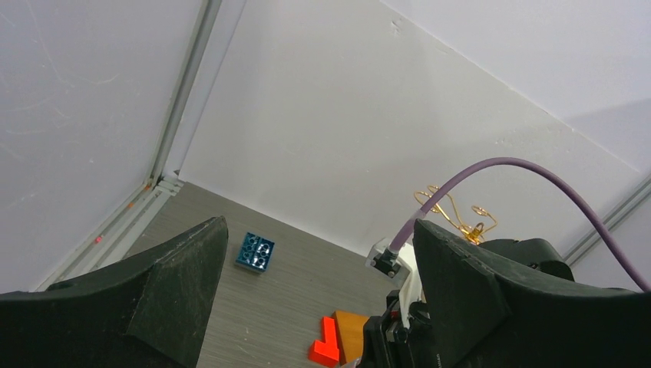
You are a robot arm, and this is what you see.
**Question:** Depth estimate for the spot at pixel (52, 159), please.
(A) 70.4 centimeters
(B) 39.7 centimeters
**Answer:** B

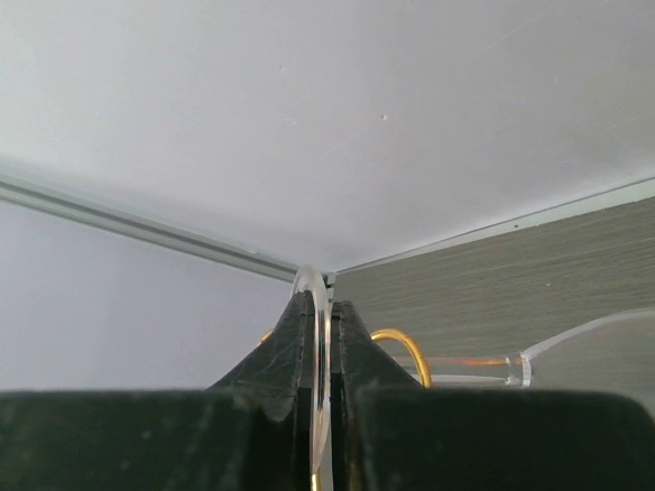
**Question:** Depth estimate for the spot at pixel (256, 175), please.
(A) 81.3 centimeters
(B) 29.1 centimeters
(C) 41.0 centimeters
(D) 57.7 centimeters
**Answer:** D

